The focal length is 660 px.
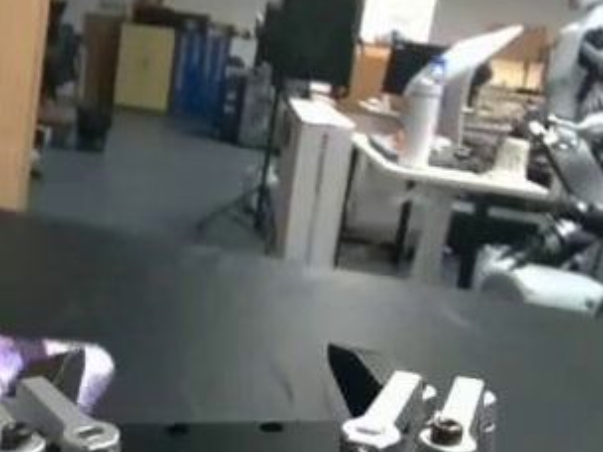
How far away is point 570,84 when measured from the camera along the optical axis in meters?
2.85

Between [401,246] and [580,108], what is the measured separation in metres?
1.17

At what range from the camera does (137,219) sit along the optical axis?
11.676ft

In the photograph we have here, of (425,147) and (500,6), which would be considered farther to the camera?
(500,6)

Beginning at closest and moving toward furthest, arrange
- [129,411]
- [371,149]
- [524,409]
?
1. [129,411]
2. [524,409]
3. [371,149]

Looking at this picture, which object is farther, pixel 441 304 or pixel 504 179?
pixel 504 179

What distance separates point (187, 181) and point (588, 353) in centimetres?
410.9

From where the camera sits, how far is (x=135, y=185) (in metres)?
4.24

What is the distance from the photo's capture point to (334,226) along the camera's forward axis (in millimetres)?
1471

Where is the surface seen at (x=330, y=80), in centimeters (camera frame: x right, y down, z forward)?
(9.0, -50.2, 228.8)

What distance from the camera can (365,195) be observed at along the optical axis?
13.355ft

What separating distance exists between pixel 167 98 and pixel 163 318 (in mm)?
7074

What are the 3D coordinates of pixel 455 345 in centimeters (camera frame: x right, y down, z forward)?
(13.2, 10.6, 61.6)

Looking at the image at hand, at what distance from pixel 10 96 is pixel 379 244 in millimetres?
2202

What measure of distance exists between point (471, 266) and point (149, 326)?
211.9 cm

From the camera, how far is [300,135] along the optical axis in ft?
4.79

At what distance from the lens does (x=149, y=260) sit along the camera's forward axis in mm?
672

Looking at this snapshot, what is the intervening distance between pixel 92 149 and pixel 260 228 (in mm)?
2172

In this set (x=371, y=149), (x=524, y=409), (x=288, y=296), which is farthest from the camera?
(x=371, y=149)

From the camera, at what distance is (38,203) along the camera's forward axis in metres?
3.47

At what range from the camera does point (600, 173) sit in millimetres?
2764

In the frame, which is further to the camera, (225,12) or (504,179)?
(225,12)

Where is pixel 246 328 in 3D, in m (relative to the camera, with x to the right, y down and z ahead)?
(-0.049, 0.088, 0.566)
